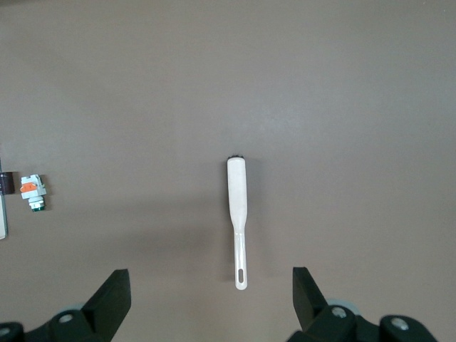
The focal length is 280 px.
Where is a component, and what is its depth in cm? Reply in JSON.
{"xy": [32, 189], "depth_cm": 62.4}
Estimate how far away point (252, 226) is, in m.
0.641
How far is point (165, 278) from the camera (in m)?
0.654
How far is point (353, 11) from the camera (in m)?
0.600
